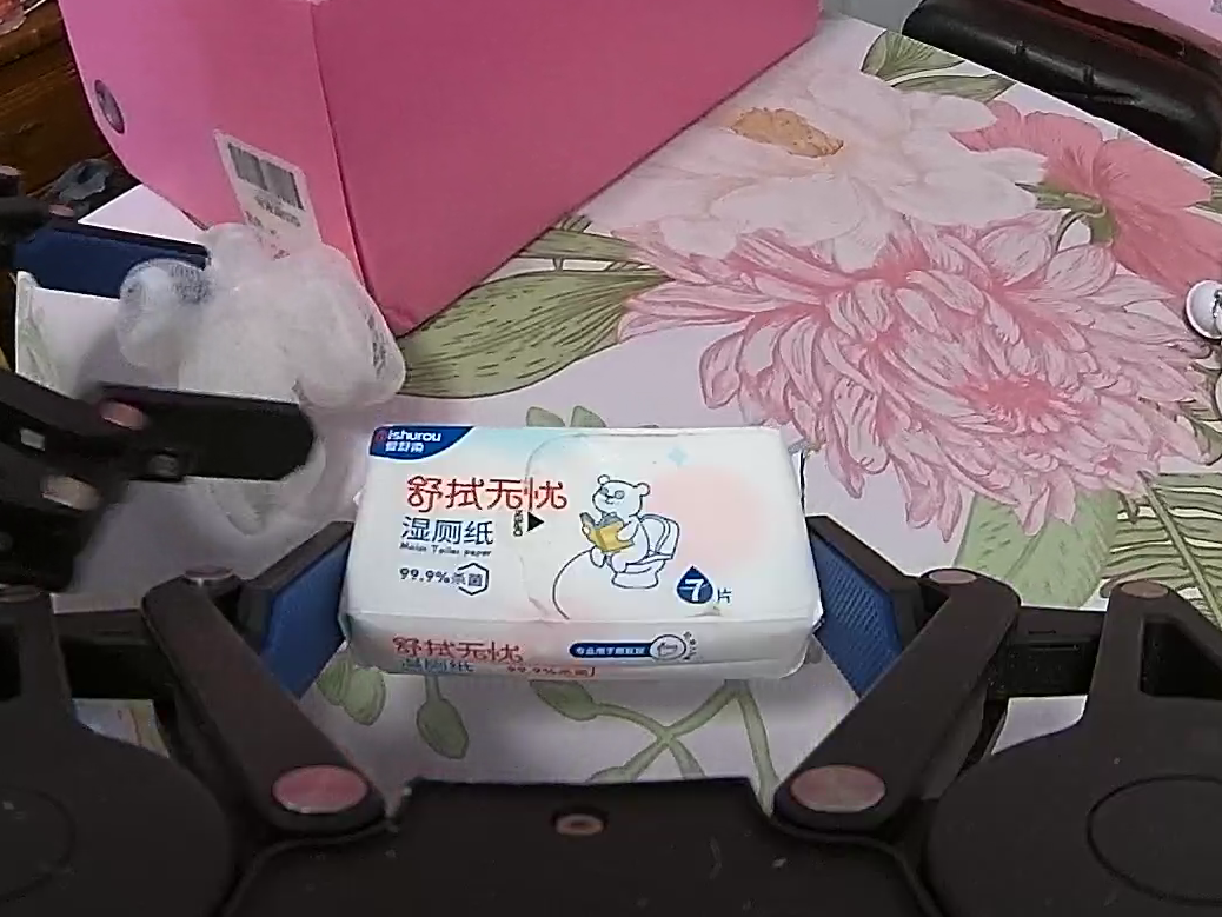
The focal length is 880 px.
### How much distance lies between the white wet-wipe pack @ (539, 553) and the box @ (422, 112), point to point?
0.139 m

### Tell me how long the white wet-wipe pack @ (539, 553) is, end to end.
0.070 m

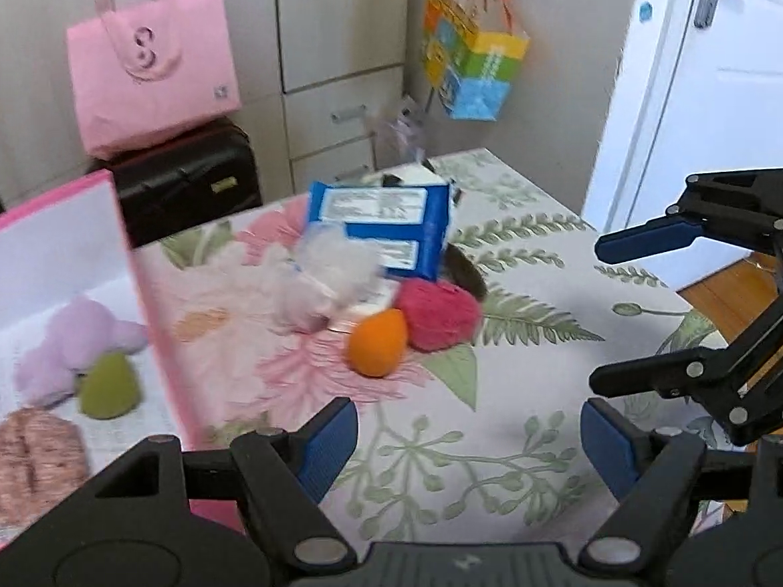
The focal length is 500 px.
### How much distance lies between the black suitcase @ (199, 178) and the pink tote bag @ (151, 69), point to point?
0.230 m

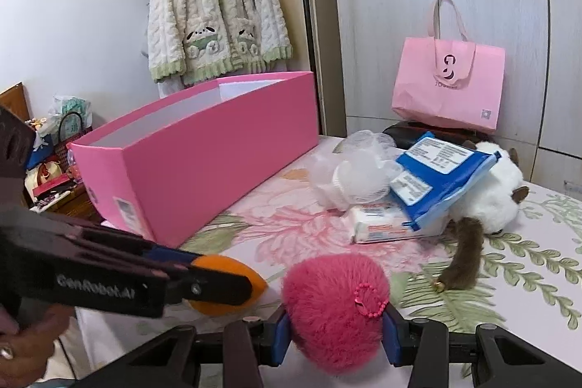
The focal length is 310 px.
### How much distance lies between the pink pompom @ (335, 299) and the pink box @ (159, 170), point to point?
0.199 m

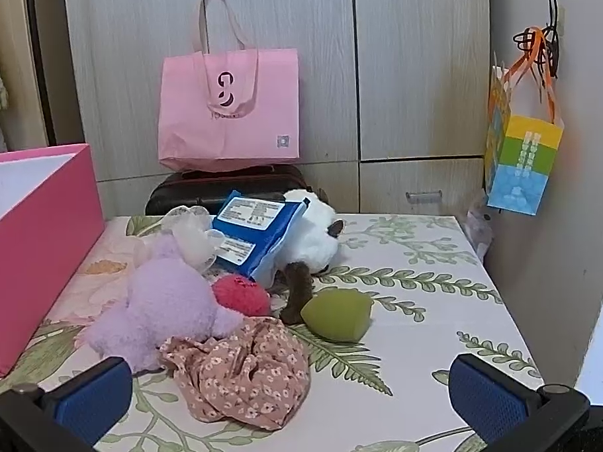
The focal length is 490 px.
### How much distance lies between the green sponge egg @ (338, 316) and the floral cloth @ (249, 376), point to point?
0.090 m

